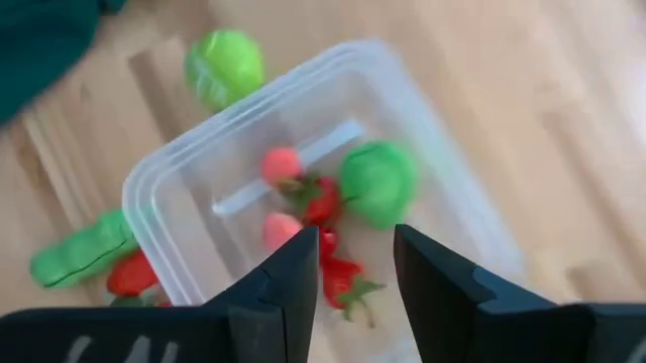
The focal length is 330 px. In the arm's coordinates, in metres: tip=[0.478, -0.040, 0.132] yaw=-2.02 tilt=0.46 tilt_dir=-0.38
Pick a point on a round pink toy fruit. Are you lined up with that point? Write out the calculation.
Round pink toy fruit: pixel (284, 226)
Where the gripper would land: (349, 225)
Error right in the picture ≈ -0.042 m
Error up in the picture ≈ 0.000 m
Picture right, in the arm's axes = (cos(yaw), sin(yaw)) = (cos(-2.02), sin(-2.02)) = (-0.434, -0.901)
Picture up, in the arm's axes = (-sin(yaw), cos(yaw)) = (0.901, -0.434)
Move = error right × picture right + error up × picture up = -0.042 × (-0.434, -0.901) + 0.000 × (0.901, -0.434) = (0.018, 0.038) m
Target = tip + move = (0.478, -0.040) + (0.018, 0.038) = (0.496, -0.002) m
Length of the move = √(0.018² + 0.038²) = 0.042 m
Lined up (within 0.02 m)? 0.042 ≥ 0.02, so no
